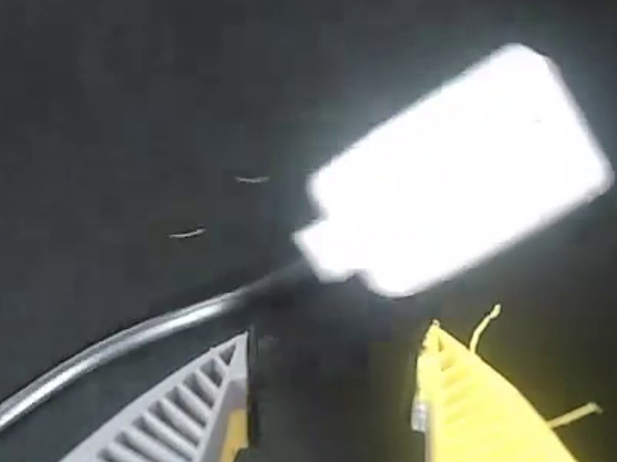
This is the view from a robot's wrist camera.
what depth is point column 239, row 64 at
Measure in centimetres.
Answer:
14.9 cm
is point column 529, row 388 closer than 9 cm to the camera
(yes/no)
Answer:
no
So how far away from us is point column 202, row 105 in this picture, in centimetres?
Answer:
14.9 cm
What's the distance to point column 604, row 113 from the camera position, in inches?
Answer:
5.8 in
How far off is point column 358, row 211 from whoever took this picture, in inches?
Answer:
5.8 in
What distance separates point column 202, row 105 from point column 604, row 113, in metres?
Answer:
0.086 m
